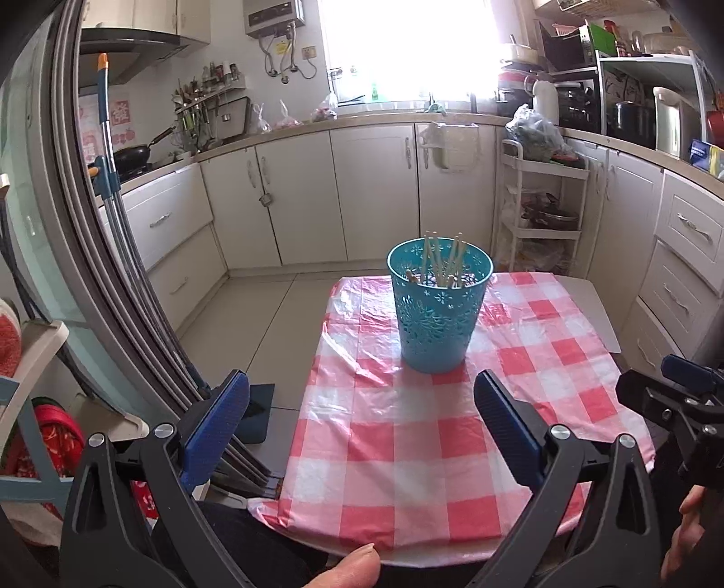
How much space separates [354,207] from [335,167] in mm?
211

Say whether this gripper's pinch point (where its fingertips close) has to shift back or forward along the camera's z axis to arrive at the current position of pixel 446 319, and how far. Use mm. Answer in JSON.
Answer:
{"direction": "forward", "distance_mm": 175}

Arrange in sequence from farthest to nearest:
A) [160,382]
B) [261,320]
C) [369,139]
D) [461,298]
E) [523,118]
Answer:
1. [261,320]
2. [369,139]
3. [523,118]
4. [160,382]
5. [461,298]

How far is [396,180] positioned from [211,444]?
123.7 cm

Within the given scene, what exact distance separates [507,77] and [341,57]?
98.6 centimetres

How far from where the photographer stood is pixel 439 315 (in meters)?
0.30

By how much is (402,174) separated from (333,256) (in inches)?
21.48

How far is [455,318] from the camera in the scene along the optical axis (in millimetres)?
305

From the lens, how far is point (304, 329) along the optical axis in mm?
1138

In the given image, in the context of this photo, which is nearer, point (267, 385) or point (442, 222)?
point (267, 385)

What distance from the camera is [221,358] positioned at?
1030 mm

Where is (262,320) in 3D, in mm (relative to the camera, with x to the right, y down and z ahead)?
(-445, 126, 1212)

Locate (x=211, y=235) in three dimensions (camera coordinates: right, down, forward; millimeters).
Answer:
(-816, -317, 1361)

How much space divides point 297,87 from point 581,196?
5.441ft

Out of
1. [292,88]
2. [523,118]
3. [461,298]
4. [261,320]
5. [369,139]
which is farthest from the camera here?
[292,88]

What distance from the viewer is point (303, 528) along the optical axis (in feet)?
0.67

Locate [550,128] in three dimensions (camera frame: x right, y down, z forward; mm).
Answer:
(703, -607, 709)

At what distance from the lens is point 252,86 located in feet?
4.36

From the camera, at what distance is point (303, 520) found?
21.1cm

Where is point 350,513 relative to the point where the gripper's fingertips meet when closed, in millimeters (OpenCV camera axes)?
(-9, 191, 90)

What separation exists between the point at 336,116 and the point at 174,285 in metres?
1.26

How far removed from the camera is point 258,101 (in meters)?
1.39

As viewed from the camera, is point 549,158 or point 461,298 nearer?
point 461,298

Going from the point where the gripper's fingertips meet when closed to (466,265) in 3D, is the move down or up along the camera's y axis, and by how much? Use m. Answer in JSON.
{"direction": "up", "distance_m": 0.073}

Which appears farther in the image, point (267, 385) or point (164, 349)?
point (267, 385)

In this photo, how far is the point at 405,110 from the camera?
1.41 metres

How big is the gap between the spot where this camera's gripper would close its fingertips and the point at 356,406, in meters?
0.24
